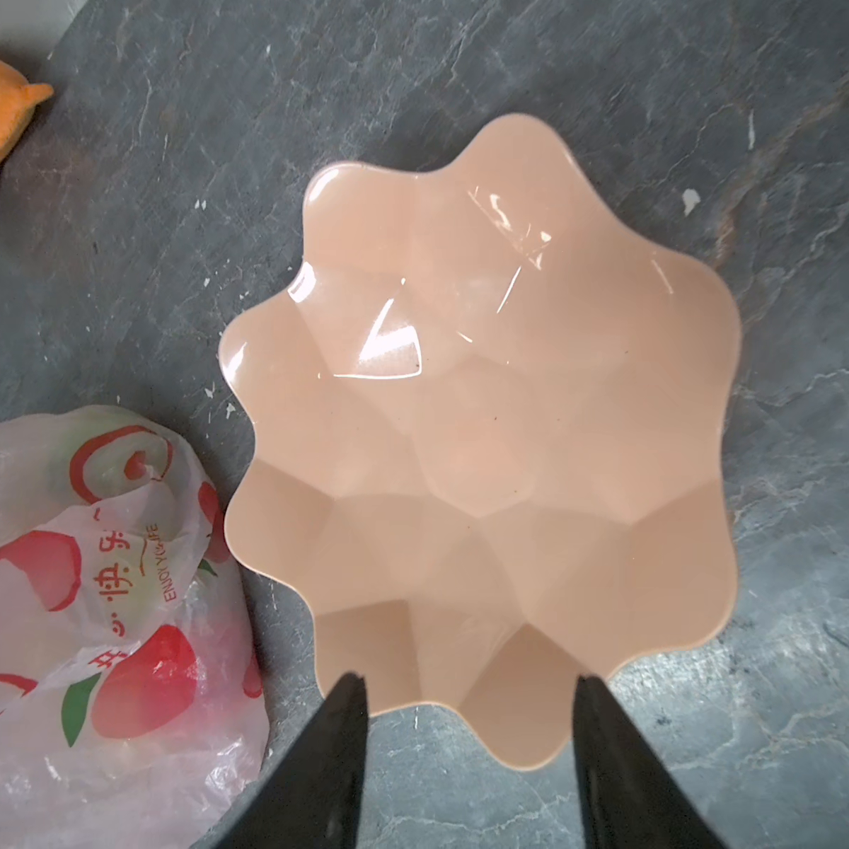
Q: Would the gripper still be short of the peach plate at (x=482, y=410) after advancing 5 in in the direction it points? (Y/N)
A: Y
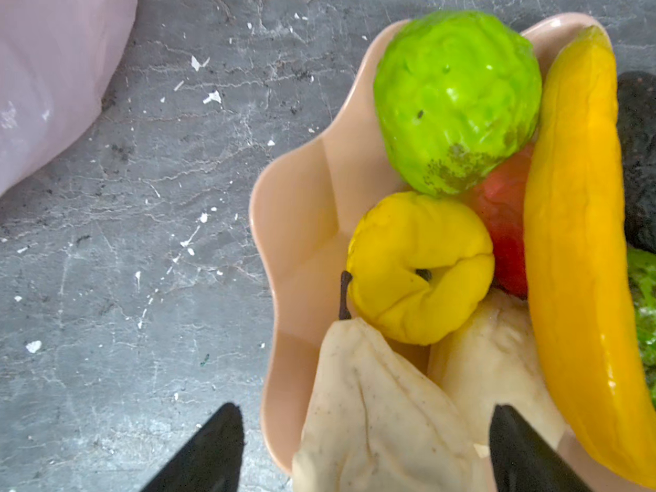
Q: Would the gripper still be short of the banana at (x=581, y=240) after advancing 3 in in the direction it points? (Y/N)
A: N
